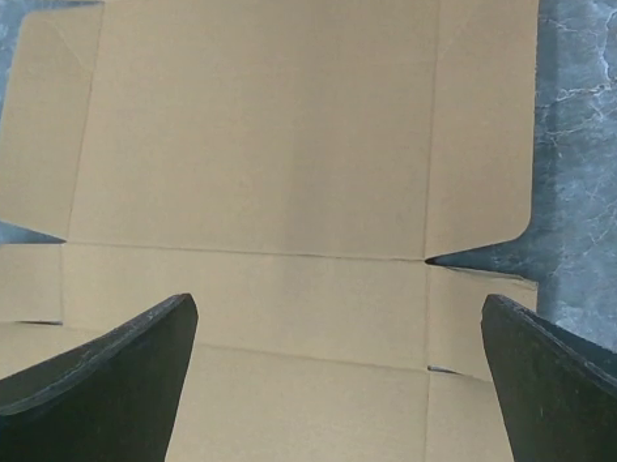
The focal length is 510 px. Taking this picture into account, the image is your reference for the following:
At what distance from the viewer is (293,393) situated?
0.981 ft

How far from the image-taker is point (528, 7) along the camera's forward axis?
0.28 metres

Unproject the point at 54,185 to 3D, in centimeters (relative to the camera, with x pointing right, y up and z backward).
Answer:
(-18.6, 3.3, -38.6)

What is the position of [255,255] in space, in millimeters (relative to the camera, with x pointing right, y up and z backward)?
(-32, -15, -319)

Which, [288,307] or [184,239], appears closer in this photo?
[288,307]

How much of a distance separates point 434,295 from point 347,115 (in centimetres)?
11.9

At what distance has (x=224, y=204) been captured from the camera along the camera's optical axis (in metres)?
0.33

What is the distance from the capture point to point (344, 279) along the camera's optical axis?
0.970 ft

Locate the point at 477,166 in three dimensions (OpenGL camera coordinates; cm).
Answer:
(9.2, 3.5, -27.2)

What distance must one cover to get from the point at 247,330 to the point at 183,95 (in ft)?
0.54

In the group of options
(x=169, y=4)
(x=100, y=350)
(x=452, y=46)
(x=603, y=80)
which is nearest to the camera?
(x=100, y=350)

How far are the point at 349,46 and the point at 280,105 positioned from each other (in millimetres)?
56

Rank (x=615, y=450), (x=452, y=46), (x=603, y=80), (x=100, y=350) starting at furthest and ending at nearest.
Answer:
(x=452, y=46) → (x=603, y=80) → (x=100, y=350) → (x=615, y=450)

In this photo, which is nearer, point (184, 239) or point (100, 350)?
point (100, 350)

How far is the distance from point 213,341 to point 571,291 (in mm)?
209

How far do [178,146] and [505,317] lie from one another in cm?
27.4

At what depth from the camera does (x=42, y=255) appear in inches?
14.84

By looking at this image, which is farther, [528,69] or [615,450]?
[528,69]

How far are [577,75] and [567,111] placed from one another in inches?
0.81

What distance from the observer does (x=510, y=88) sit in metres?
0.27

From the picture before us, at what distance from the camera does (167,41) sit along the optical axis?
0.36m

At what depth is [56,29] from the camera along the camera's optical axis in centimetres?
40.5

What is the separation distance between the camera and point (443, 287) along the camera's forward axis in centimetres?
27.2
